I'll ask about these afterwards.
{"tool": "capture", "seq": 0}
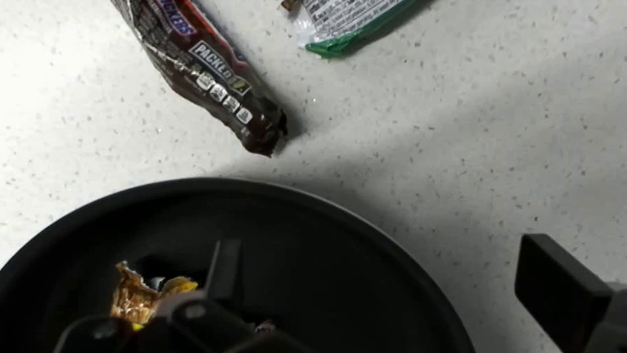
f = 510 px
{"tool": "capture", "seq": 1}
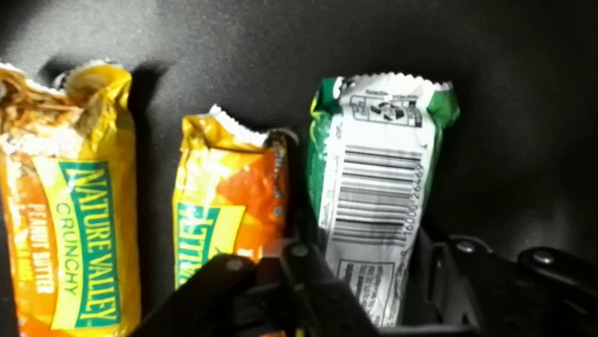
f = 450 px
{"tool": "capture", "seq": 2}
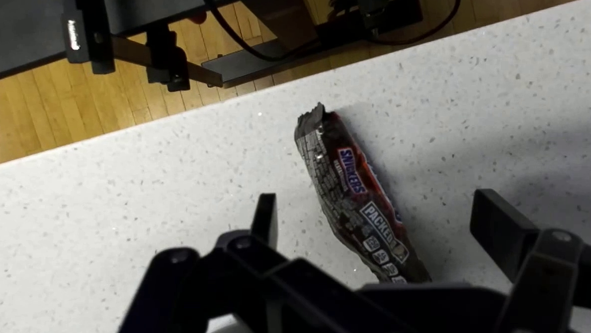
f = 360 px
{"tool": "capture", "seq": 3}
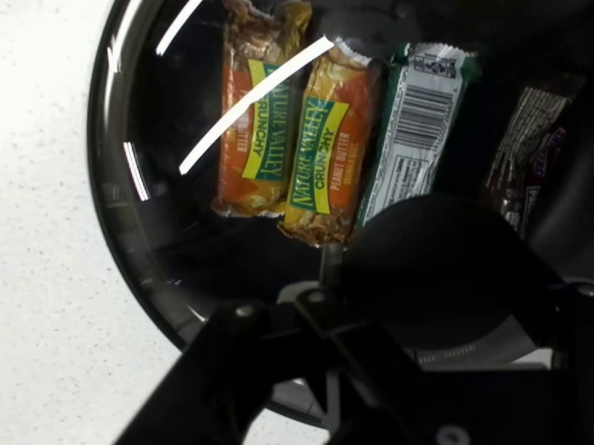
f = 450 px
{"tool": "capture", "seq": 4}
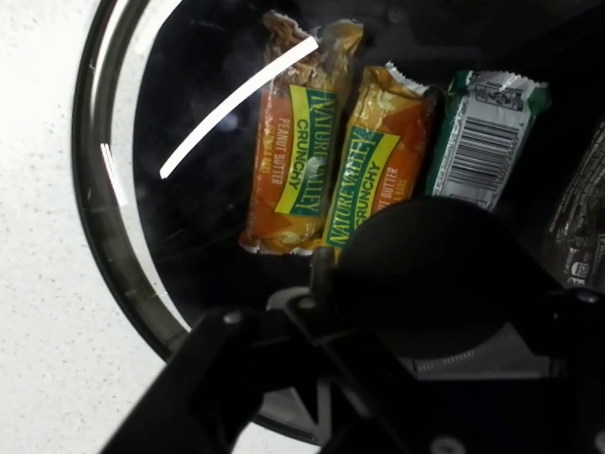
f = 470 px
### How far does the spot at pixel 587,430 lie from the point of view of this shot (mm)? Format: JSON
{"value_mm": 69}

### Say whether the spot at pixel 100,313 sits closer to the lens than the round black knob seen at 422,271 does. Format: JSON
{"value": false}

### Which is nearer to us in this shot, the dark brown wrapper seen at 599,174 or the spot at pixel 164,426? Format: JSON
{"value": "spot at pixel 164,426"}

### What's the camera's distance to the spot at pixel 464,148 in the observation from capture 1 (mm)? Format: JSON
{"value_mm": 173}

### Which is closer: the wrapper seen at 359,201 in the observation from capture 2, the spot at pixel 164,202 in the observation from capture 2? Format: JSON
{"value": "wrapper seen at 359,201 in the observation from capture 2"}

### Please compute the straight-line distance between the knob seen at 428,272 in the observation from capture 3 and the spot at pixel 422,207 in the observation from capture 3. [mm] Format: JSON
{"value_mm": 21}

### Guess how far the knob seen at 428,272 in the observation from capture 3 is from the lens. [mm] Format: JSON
{"value_mm": 140}

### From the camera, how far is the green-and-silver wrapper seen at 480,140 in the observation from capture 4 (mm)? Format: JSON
{"value_mm": 209}

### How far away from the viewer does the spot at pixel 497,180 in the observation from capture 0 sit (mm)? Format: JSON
{"value_mm": 300}

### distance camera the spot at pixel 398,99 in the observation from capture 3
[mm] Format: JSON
{"value_mm": 230}

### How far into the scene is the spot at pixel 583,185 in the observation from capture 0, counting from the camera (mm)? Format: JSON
{"value_mm": 302}

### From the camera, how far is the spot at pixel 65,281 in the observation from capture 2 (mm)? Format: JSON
{"value_mm": 266}

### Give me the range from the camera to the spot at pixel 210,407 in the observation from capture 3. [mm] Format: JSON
{"value_mm": 87}

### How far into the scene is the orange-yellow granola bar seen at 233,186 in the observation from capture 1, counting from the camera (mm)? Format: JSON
{"value_mm": 149}

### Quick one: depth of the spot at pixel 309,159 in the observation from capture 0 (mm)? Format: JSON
{"value_mm": 295}

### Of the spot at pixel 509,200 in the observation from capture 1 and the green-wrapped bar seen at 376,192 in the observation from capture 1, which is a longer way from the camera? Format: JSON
{"value": "spot at pixel 509,200 in the observation from capture 1"}

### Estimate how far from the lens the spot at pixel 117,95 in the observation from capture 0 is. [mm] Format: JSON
{"value_mm": 285}

